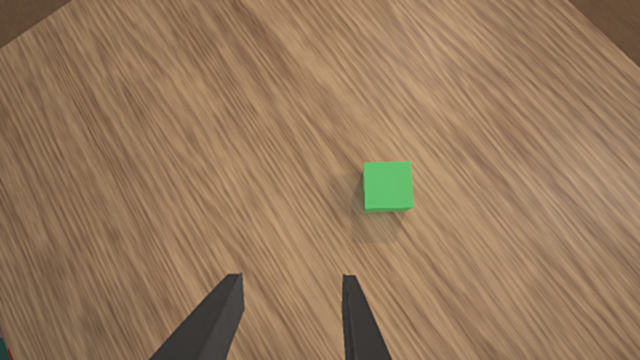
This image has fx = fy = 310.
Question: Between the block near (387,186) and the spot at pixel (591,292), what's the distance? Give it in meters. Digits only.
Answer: 0.16

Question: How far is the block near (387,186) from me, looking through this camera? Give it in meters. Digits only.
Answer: 0.21

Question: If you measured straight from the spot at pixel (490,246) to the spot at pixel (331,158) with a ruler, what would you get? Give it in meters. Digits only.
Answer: 0.13

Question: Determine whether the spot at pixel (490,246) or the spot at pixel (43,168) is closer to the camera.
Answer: spot at pixel (490,246)

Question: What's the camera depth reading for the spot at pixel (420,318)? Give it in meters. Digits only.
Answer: 0.22

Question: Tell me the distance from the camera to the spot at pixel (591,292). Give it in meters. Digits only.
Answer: 0.21

